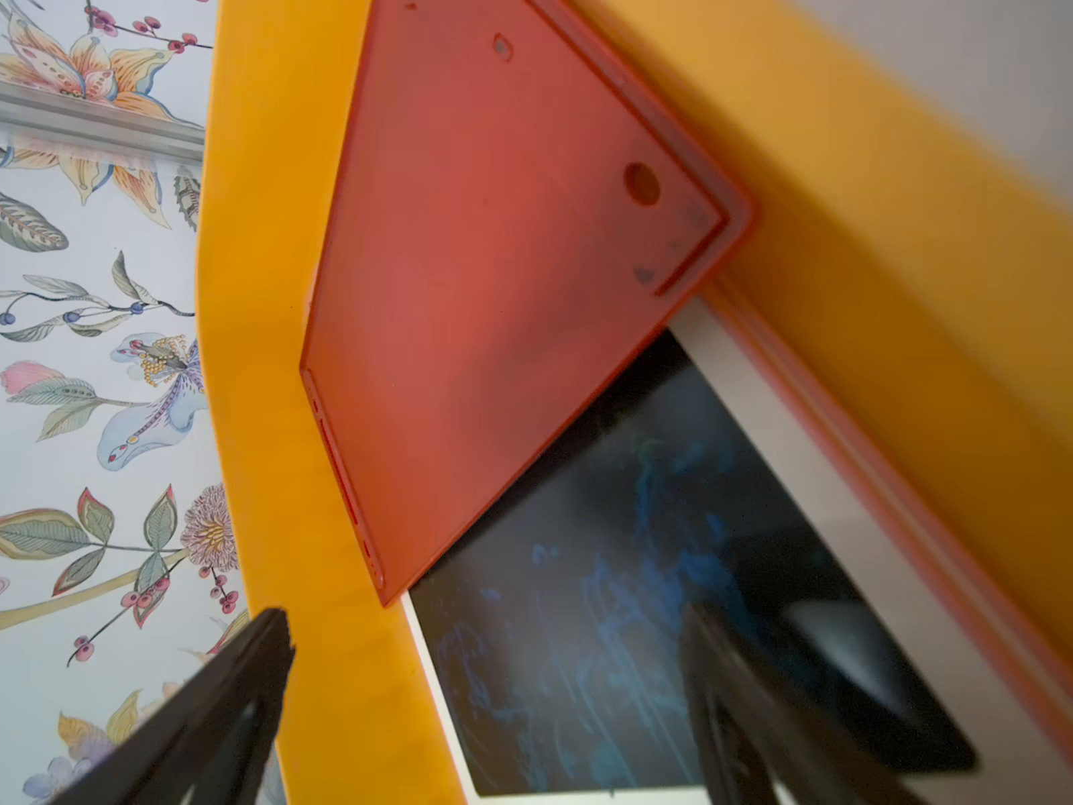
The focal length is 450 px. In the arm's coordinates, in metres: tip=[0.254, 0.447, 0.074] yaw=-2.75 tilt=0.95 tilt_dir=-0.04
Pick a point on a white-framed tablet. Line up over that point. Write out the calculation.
White-framed tablet: pixel (615, 592)
Going straight down, the gripper lands at: (606, 578)
Offset right in the picture ~ 0.002 m
Offset up in the picture ~ -0.002 m
Picture right, in the arm's axes = (cos(yaw), sin(yaw)) = (cos(-2.75), sin(-2.75)) = (-0.924, -0.382)
Picture up, in the arm's axes = (-sin(yaw), cos(yaw)) = (0.382, -0.924)
Move = offset right * picture right + offset up * picture up = 0.002 * (-0.924, -0.382) + (-0.002) * (0.382, -0.924) = (-0.003, 0.001) m
New position = tip + move = (0.254, 0.447) + (-0.003, 0.001) = (0.251, 0.448) m
Length of the move = sqrt((-0.003)**2 + 0.001**2) = 0.003 m
Lined up already (within 0.02 m)? 0.003 < 0.02, so yes
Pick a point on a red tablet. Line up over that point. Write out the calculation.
Red tablet: pixel (497, 278)
Going straight down, the gripper lands at: (606, 578)
Offset right in the picture ~ -0.031 m
Offset up in the picture ~ 0.075 m
Picture right, in the arm's axes = (cos(yaw), sin(yaw)) = (cos(-2.75), sin(-2.75)) = (-0.924, -0.382)
Picture up, in the arm's axes = (-sin(yaw), cos(yaw)) = (0.382, -0.924)
Move = offset right * picture right + offset up * picture up = -0.031 * (-0.924, -0.382) + 0.075 * (0.382, -0.924) = (0.057, -0.057) m
New position = tip + move = (0.254, 0.447) + (0.057, -0.057) = (0.311, 0.390) m
Length of the move = sqrt(0.057**2 + (-0.057)**2) = 0.081 m
Lined up already (within 0.02 m)? 0.081 >= 0.02, so no
